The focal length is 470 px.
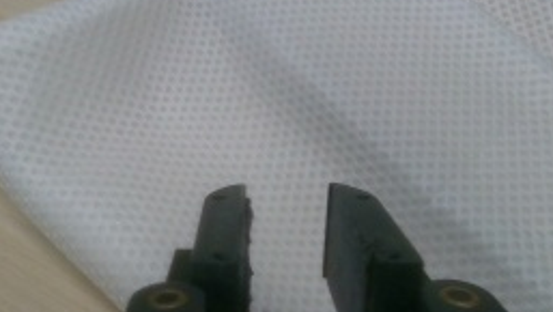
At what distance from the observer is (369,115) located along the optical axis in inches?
7.15

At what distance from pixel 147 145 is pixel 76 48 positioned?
0.160ft

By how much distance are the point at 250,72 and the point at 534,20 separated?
12.0 centimetres

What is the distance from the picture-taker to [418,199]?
6.63 inches

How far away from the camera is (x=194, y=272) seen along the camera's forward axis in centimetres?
7.4

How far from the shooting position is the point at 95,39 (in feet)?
0.610

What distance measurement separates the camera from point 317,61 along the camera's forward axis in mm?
192

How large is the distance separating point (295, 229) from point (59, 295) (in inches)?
3.36

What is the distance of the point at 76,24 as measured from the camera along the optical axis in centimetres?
18.5

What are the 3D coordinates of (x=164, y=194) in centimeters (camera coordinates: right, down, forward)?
(-4.1, 1.4, 16.7)

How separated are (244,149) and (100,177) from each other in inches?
2.14

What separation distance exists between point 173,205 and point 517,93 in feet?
0.446

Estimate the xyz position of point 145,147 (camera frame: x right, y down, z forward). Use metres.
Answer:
(-0.050, -0.003, 0.176)

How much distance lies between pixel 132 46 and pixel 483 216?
0.486 ft

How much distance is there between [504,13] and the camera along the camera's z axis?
0.206 metres

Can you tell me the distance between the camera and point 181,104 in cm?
18.7

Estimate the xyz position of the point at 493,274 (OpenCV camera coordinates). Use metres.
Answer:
(0.072, 0.040, 0.158)

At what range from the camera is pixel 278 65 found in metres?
0.189
